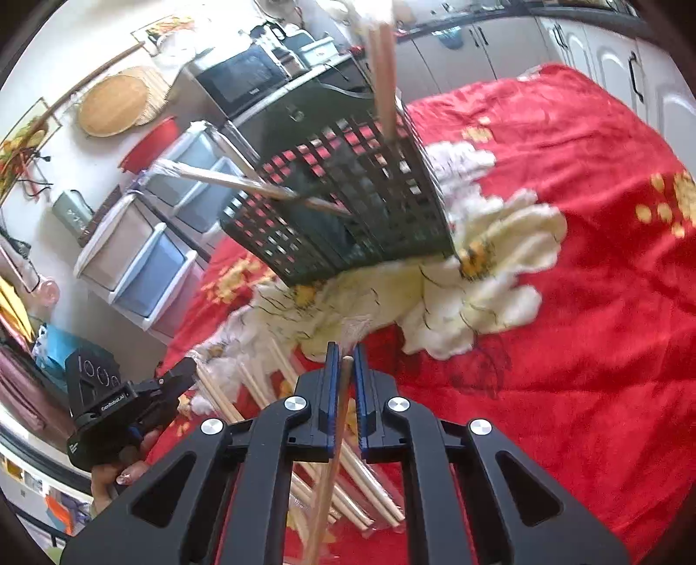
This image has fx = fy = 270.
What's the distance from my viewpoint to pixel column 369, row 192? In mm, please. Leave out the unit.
171
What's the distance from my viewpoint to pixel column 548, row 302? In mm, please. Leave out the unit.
132
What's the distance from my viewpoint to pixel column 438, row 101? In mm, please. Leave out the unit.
389
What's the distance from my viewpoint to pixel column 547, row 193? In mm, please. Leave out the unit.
166
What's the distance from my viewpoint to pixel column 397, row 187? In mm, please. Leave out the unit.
163
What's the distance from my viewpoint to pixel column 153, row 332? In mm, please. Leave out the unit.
755
